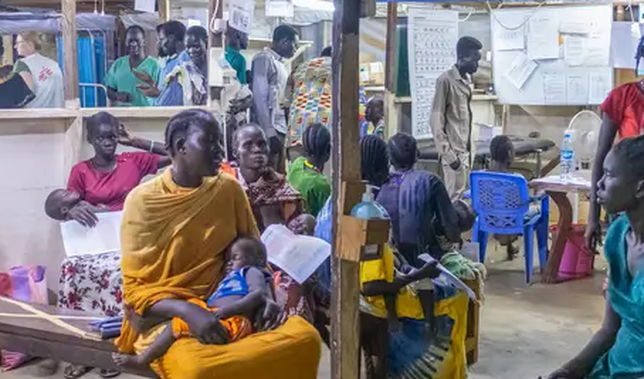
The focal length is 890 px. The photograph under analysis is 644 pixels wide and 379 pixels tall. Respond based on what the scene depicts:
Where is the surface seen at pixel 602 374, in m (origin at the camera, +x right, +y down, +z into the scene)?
(0.94, 0.62, 2.89)

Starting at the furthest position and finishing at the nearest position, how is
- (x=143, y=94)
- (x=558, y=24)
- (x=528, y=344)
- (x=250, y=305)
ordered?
(x=558, y=24) > (x=143, y=94) > (x=528, y=344) > (x=250, y=305)

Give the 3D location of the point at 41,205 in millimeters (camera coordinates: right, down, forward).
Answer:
(-1879, 107, 6226)

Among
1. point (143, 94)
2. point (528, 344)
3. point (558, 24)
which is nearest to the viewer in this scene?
point (528, 344)

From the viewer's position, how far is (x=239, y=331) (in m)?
3.76

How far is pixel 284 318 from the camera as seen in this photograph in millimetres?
3878

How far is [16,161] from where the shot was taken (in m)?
6.09

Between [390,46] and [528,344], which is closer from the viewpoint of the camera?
[528,344]

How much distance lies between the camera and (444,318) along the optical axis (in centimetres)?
461

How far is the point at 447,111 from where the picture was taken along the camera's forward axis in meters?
8.34

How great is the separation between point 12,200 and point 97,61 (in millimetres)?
2811

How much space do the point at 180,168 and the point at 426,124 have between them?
23.2 ft

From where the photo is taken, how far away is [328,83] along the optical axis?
7272mm

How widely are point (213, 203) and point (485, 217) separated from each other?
4164 mm

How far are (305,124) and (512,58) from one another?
420 centimetres

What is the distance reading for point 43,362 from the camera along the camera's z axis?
5.80 meters

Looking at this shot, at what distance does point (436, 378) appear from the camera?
469cm

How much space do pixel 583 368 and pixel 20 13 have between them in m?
9.74

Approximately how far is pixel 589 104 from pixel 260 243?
713 centimetres

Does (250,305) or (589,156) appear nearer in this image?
(250,305)

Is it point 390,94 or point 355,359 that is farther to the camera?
point 390,94

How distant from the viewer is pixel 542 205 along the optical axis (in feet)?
26.3

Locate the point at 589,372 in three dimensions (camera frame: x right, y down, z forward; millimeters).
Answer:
(916, 626, 2955)
